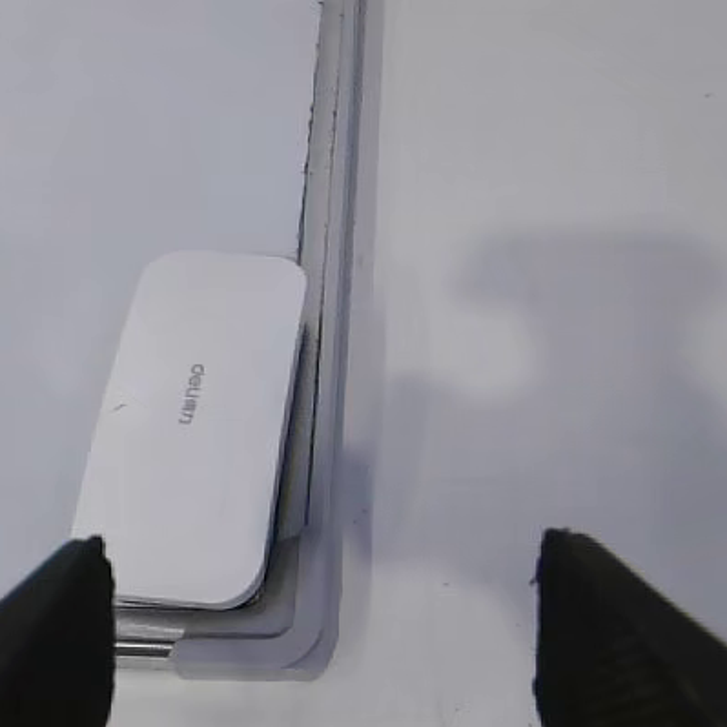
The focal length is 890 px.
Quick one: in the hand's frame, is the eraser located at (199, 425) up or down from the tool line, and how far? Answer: You'd move 5.2 centimetres down.
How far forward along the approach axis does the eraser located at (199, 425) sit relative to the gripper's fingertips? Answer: It's 16.0 centimetres.
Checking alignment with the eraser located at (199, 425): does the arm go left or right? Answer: From what I can see, left.
